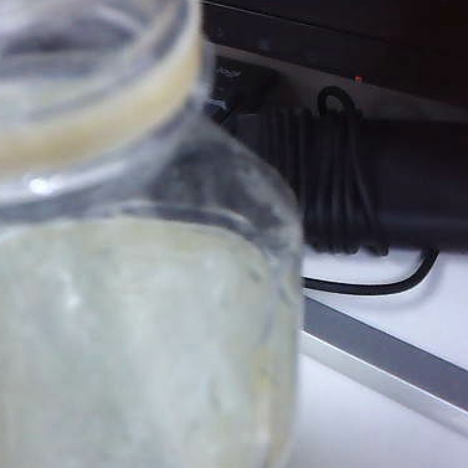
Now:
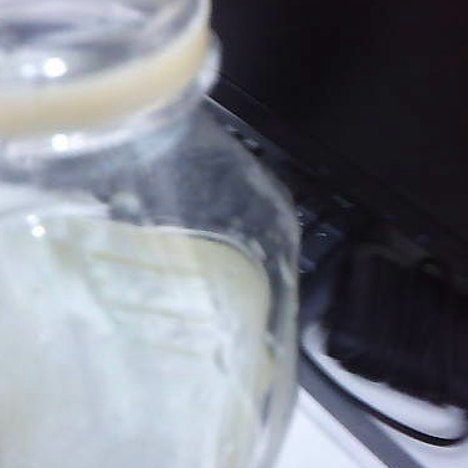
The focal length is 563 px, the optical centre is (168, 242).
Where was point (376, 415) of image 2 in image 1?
[301, 284]
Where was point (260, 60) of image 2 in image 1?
out of view
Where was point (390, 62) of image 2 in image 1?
out of view
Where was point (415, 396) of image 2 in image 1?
[346, 250]
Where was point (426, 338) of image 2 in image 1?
[337, 177]
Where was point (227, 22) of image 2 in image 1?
out of view
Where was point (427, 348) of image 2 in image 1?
[341, 187]
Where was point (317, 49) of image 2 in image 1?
out of view
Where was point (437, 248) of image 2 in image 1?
[287, 49]
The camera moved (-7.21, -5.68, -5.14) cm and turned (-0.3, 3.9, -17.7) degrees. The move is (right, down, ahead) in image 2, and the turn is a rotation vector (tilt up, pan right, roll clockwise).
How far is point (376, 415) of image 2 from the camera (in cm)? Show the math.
In image 1: (301, 284)
Lens distortion: small
Without the rotation = (301, 284) rotated by (0.3, -3.9, 17.7) degrees = (243, 313)
Disparity in x = 243 - 376 = -133 px
Pixels from centre = 243 - 168 = 75 px
Depth = (focal length * move right - pixels from centre * move ahead) / disparity = (563 * (-7.21) - 75 * (-5.14)) / (-133) = (-4059.23 - (-385.5)) / (-133) = -3673.73 / (-133) = 27.6 cm
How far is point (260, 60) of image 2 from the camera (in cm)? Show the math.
In image 1: out of view, so can't triangulate
Depth ≈ 27.3 cm
